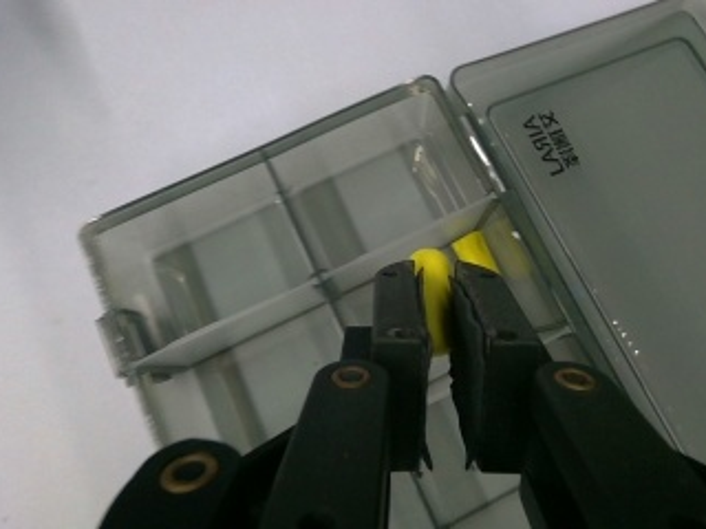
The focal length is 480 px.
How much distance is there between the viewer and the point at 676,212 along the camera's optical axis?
0.181 meters

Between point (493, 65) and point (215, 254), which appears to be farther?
point (215, 254)

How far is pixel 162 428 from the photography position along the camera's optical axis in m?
0.155

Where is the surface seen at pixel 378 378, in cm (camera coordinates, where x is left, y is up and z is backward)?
(-0.4, -1.6, -6.9)

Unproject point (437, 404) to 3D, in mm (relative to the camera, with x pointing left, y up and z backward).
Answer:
(-32, -53, -180)

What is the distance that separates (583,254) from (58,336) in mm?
205

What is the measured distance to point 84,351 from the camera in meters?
0.195

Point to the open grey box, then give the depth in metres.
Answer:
(250, 258), 0.196 metres

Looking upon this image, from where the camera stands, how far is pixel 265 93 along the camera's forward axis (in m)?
0.212

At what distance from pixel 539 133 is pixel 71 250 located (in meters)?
0.193

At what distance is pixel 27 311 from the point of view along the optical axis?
0.200 metres

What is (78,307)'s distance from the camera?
19.9cm

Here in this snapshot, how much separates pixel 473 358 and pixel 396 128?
0.127 m

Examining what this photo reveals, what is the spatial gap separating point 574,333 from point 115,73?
0.217 metres

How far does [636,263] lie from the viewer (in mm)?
173

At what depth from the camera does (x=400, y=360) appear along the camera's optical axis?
0.242ft

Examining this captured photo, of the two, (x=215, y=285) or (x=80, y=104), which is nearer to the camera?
(x=215, y=285)
